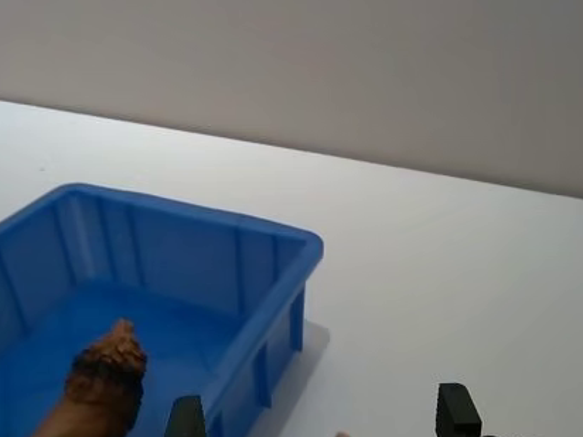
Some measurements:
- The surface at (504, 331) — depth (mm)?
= 353
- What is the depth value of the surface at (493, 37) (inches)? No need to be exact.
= 19
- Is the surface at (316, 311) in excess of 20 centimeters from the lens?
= Yes.
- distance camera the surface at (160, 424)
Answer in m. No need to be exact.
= 0.29
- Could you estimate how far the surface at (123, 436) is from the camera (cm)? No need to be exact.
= 24
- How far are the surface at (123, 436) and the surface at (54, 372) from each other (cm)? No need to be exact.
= 10
